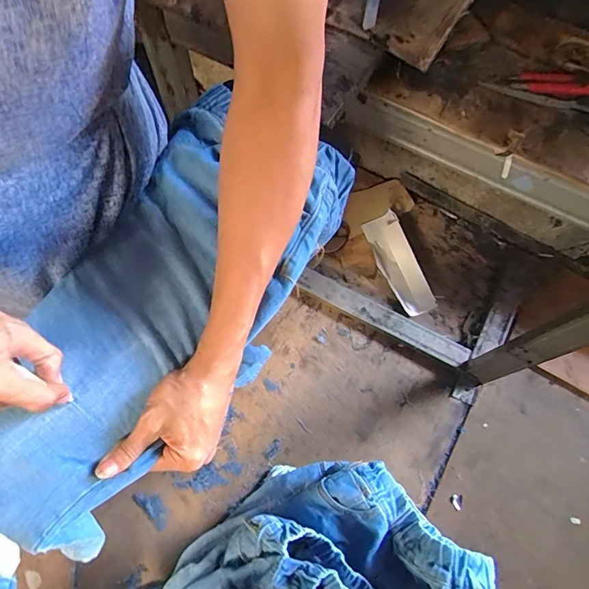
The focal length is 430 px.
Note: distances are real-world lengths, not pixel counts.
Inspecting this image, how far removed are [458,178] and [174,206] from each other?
946 mm

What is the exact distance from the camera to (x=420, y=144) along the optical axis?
1.923 ft

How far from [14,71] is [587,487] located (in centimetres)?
147.0

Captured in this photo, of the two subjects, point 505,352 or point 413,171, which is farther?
point 413,171

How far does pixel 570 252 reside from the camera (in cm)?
117.5

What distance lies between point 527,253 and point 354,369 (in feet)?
2.060

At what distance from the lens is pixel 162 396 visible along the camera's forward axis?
1.226 feet

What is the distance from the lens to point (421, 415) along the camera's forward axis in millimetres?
1185

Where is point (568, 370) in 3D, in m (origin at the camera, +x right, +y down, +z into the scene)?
(0.771, 0.214, 1.195)

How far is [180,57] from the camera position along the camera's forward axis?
0.736m

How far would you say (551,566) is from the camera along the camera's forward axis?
3.553 feet

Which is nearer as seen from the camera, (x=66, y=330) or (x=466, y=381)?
(x=66, y=330)

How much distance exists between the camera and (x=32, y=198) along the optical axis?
0.333m

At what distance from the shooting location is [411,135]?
582 mm

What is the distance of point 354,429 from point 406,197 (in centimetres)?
70.3

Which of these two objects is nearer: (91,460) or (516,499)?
(91,460)

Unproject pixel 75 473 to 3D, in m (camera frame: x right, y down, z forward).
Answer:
(-0.189, 0.155, 0.367)

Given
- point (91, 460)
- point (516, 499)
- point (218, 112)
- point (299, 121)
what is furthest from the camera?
point (516, 499)

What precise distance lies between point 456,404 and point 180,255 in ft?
3.348

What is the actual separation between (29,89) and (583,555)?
1.467 meters

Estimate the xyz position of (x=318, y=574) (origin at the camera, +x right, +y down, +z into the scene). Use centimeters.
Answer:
(3.1, 36.2, 55.0)

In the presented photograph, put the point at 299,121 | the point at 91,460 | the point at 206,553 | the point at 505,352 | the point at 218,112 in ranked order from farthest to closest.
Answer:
the point at 505,352 > the point at 206,553 > the point at 218,112 > the point at 91,460 > the point at 299,121

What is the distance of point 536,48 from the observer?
21.74 inches
